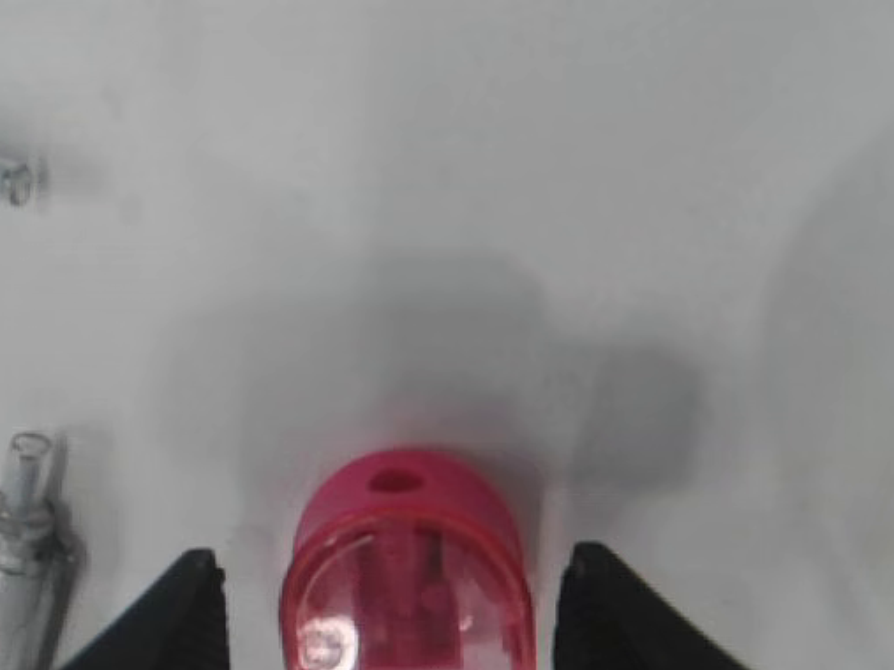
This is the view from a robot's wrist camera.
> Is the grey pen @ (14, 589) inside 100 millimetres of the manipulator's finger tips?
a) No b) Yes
b
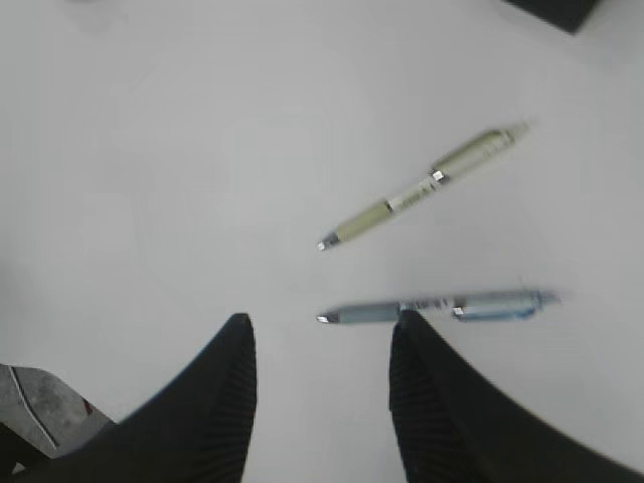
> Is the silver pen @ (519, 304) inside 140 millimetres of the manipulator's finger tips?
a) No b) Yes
a
